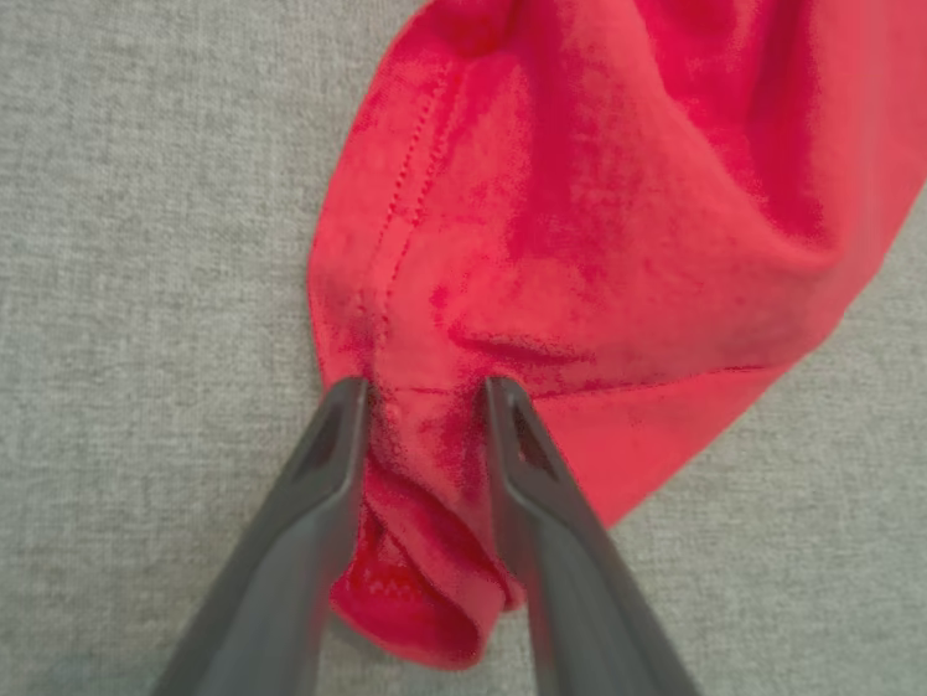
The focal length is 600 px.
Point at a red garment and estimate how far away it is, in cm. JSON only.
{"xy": [658, 113], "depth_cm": 10.4}
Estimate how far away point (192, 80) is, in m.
0.116
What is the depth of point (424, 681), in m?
0.101
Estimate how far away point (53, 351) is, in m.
0.095
